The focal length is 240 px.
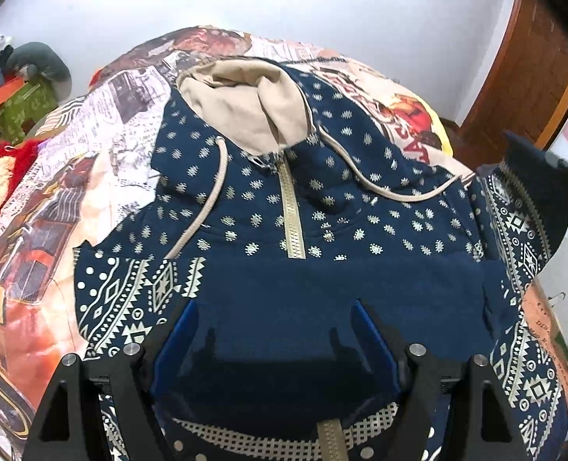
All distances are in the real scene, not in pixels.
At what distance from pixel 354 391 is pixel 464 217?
0.212m

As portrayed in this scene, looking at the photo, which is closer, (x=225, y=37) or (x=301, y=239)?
(x=301, y=239)

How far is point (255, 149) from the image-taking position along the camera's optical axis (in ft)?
0.777

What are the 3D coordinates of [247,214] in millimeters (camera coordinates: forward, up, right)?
(214, 15, -32)

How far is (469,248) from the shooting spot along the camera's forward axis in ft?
0.637

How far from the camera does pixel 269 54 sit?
0.456 meters

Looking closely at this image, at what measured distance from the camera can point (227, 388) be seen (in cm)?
12.7

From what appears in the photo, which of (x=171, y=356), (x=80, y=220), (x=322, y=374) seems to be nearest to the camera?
(x=171, y=356)

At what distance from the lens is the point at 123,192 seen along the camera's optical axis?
0.805 feet

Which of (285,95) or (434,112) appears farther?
(434,112)

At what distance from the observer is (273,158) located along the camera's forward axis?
0.715 feet

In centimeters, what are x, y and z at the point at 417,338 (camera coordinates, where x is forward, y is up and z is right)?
(14.5, -7.8, 9.9)

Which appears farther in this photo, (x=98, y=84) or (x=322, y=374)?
(x=98, y=84)

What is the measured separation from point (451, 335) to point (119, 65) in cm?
73.0

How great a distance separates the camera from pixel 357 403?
117 millimetres

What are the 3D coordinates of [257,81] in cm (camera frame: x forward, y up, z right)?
(25.0, 18.1, -3.0)

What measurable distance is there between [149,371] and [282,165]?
0.193 meters

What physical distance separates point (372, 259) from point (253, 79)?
24.7 centimetres

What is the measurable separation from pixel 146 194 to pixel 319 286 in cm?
21.4

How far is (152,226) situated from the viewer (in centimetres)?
22.1

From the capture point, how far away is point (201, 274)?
19.2 centimetres

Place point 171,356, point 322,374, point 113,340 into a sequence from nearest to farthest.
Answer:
point 171,356
point 322,374
point 113,340

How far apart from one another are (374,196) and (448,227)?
3.50 inches
